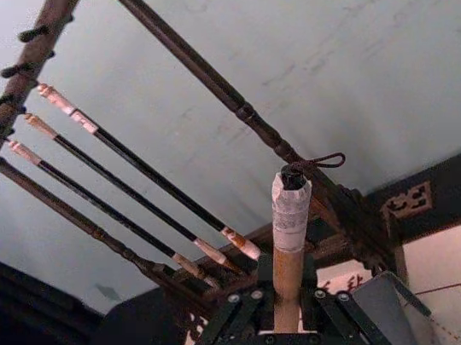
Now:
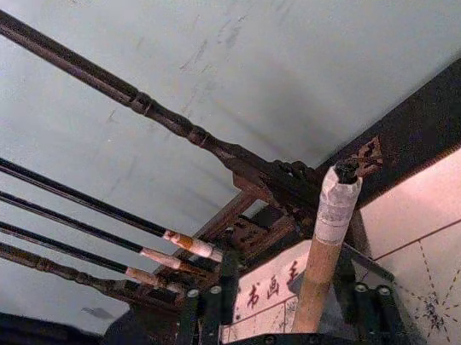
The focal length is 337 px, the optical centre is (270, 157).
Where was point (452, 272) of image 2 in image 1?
out of view
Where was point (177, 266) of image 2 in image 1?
[222, 261]
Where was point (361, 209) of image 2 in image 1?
[404, 246]
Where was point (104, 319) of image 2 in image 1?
[110, 299]
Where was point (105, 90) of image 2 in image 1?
[220, 95]
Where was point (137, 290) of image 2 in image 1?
[172, 275]
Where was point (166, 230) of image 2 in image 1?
[225, 226]
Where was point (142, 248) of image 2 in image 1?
[195, 237]
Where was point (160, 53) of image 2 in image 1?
[249, 67]
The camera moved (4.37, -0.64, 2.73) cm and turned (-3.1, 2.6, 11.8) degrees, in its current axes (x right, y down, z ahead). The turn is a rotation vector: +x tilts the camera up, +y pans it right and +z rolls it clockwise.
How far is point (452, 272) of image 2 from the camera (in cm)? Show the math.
Same point in image 1: out of view, so can't triangulate
Estimated depth ≈ 20.7 cm
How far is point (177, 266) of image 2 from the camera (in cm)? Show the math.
Same point in image 1: (222, 261)
Lens distortion: small
Without the rotation = (222, 261) rotated by (3.1, -2.6, -11.8) degrees = (228, 251)
Disparity in x = 228 - 177 = 51 px
Pixels from centre = 228 - 270 = -42 px
Depth = (focal length · move right - pixels from centre · move ahead) / disparity = (337 · 4.37 - (-42) · 2.73) / 51 = (1472.69 - (-114.66)) / 51 = 1587.35 / 51 = 31.1 cm
